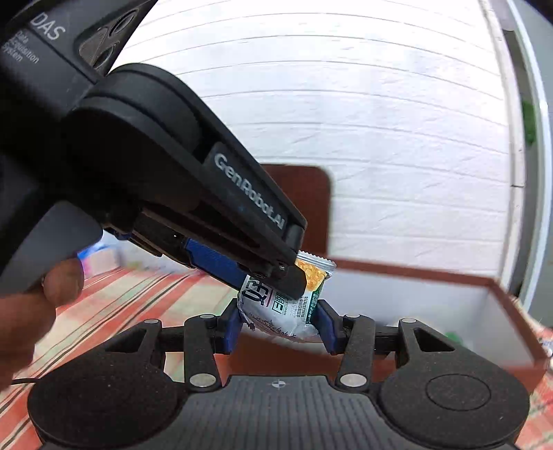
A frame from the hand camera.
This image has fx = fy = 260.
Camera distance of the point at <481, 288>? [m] The camera is separated from the point at <481, 288> by 0.264 m.
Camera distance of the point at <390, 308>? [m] The camera is separated from the point at <390, 308> by 0.322 m.
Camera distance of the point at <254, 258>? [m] The camera is separated from the point at <254, 258> by 0.100 m.
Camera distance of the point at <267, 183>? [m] The camera is separated from the point at <267, 183> by 0.079 m.
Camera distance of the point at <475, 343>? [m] The camera is separated from the point at <475, 343> by 0.261 m.
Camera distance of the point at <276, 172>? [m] The camera is separated from the point at <276, 172> by 0.507 m.
